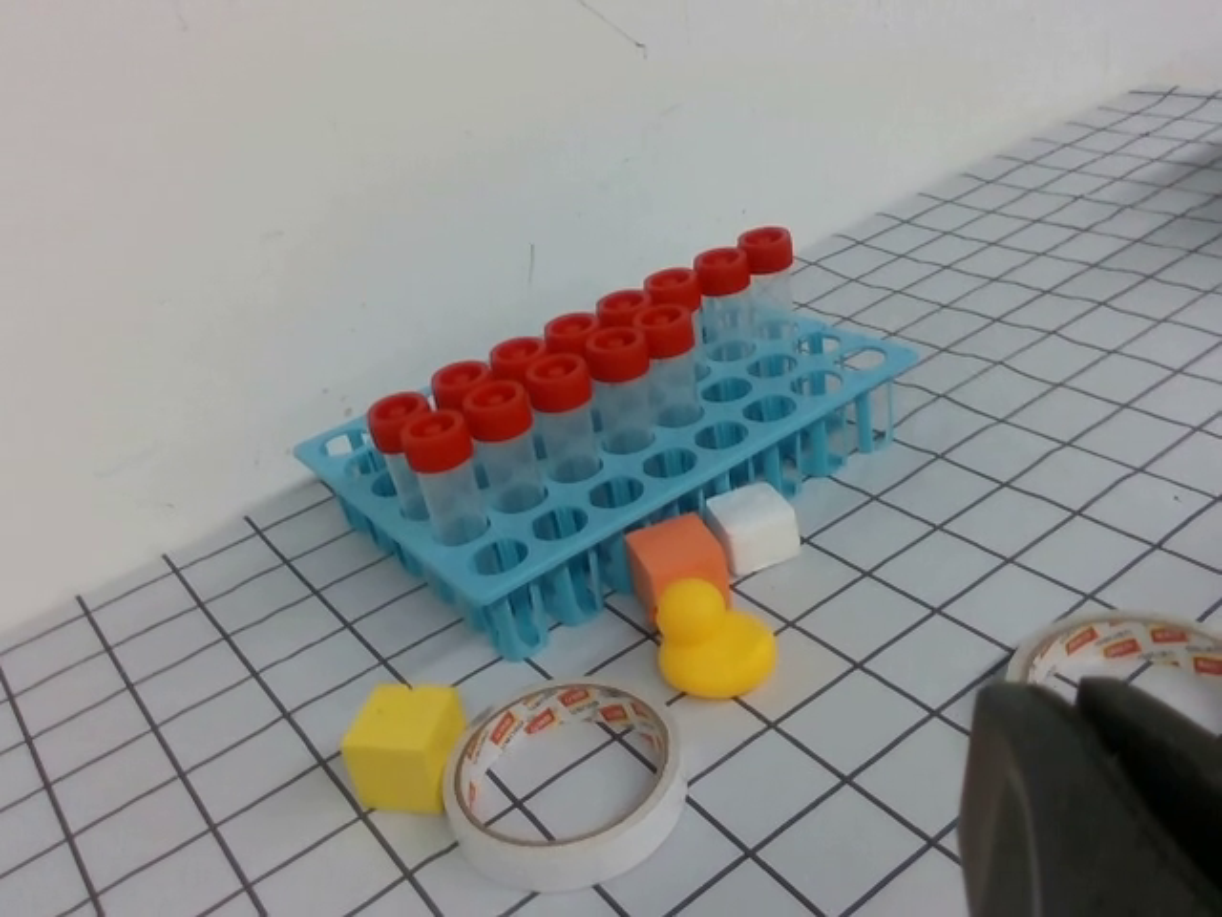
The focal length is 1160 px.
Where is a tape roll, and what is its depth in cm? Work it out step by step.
Location: (569, 864)
Endpoints: (446, 805), (679, 765)
Size in pixels = sqrt((679 - 446)^2 + (805 - 765)^2) = 236 px
True size: about 8.4 cm
Distance from the camera = focal length * true size / size in pixels = 1160 * 8.4 / 236 = 41.3 cm
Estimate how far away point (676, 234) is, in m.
0.772
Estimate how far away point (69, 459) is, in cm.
58.3
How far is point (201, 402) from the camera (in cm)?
61.2
